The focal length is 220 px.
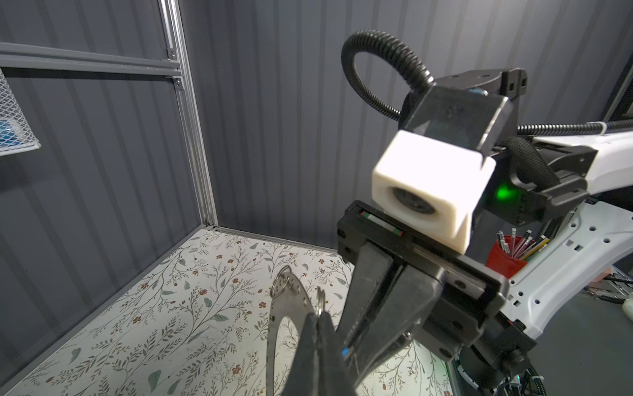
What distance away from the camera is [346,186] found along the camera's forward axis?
2.131 feet

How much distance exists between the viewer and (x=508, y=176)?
0.585 ft

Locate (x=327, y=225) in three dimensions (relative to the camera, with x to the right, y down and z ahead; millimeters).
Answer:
(34, 82, 718)

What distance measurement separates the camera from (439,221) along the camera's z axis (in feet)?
0.270

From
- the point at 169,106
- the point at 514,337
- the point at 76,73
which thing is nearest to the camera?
the point at 514,337

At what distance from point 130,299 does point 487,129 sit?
0.687 metres

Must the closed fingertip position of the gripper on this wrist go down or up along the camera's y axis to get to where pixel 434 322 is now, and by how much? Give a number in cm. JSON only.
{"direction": "down", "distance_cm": 2.5}

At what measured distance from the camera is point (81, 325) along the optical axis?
0.461 metres

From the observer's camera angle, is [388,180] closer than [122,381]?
Yes

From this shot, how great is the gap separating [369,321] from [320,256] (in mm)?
545

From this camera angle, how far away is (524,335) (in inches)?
12.02

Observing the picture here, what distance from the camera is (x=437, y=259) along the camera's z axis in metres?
0.134

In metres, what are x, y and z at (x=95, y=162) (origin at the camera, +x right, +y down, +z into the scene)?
(-0.460, -0.069, 0.460)

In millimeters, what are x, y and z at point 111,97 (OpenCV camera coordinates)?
(-436, -200, 471)

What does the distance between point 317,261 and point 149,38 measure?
0.671 meters

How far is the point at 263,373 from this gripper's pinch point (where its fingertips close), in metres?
0.390

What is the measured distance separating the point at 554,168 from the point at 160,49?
772 mm

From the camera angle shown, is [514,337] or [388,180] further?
[514,337]

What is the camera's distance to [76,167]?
43.1 cm

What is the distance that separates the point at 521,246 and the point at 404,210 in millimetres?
576

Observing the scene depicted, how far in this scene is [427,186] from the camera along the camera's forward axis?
0.244 ft

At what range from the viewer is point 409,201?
85mm

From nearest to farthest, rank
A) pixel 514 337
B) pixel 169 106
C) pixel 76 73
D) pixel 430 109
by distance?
1. pixel 430 109
2. pixel 514 337
3. pixel 76 73
4. pixel 169 106

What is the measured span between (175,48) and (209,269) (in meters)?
0.551

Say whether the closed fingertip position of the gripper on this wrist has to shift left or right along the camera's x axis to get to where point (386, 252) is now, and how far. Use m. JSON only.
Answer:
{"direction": "right", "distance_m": 0.044}

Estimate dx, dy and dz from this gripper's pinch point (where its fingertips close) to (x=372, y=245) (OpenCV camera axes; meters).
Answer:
(0.035, -0.024, 0.043)
